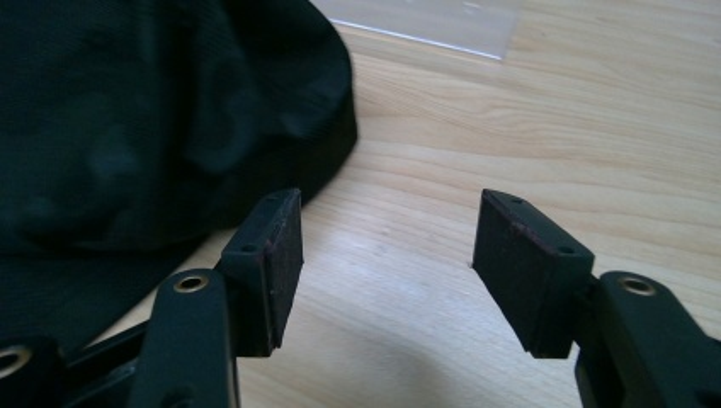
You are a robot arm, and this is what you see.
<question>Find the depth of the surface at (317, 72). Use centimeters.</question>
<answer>15.6</answer>
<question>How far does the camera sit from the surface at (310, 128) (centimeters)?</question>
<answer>14.5</answer>
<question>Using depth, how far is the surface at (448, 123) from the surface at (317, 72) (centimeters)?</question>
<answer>8.1</answer>
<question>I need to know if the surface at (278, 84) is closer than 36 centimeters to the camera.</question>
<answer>yes</answer>
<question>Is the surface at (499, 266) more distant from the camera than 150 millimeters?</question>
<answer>no</answer>
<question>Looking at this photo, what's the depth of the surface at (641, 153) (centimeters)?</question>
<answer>18.8</answer>
